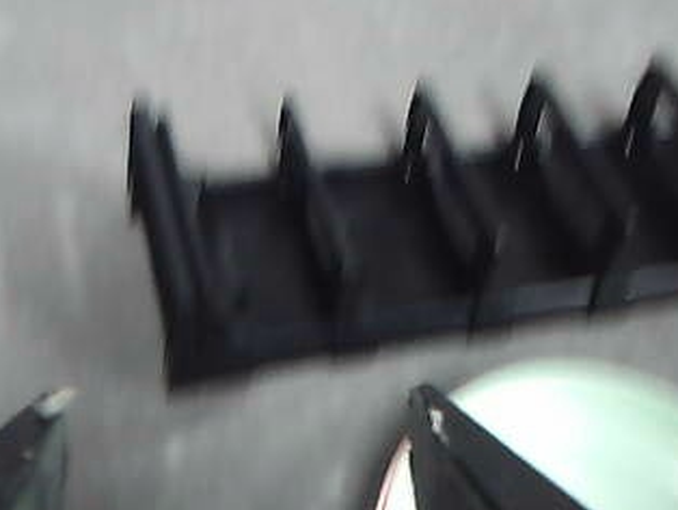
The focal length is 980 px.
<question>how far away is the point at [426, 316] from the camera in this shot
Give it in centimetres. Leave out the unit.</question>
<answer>49.2</answer>
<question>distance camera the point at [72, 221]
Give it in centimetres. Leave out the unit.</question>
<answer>51.3</answer>
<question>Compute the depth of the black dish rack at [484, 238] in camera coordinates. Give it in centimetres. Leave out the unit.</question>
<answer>46.9</answer>
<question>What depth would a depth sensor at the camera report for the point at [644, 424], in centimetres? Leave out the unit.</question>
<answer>50.0</answer>
